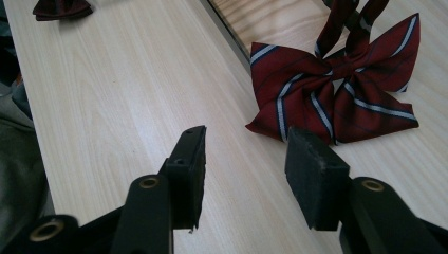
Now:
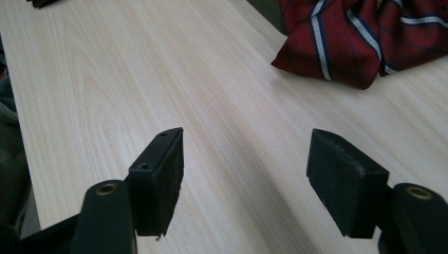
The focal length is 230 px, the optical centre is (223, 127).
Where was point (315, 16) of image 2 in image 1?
[281, 98]
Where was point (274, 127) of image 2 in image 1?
[242, 178]
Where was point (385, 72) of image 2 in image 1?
[335, 144]
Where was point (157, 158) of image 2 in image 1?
on the gripper
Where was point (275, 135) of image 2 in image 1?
[242, 185]
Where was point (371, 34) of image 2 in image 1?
[326, 115]
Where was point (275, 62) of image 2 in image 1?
[248, 126]
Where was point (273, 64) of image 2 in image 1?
[247, 126]
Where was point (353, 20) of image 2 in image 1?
[314, 102]
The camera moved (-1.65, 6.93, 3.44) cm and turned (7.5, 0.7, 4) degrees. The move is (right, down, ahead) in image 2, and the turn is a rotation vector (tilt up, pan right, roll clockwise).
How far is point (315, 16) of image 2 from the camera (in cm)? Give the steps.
In image 1: (281, 98)
Lens distortion: small
Without the rotation = (281, 98) rotated by (-7.5, -0.7, -4) degrees = (276, 124)
Parallax in y = 124 - 16 = 108 px
Pixels from centre = 124 - 127 = -3 px
Depth = (focal length * move down - pixels from centre * move ahead) / parallax = (230 * 6.93 - (-3) * 3.44) / 108 = (1593.9 - (-10.32)) / 108 = 1604.22 / 108 = 14.9 cm
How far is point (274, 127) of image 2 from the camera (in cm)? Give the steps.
In image 1: (242, 178)
Lens distortion: small
Without the rotation = (242, 178) rotated by (-7.5, -0.7, -4) degrees = (245, 209)
Parallax in y = 209 - 127 = 82 px
Pixels from centre = 209 - 127 = 82 px
Depth = (focal length * move down - pixels from centre * move ahead) / parallax = (230 * 6.93 - 82 * 3.44) / 82 = (1593.9 - 282.08) / 82 = 1311.82 / 82 = 16.0 cm
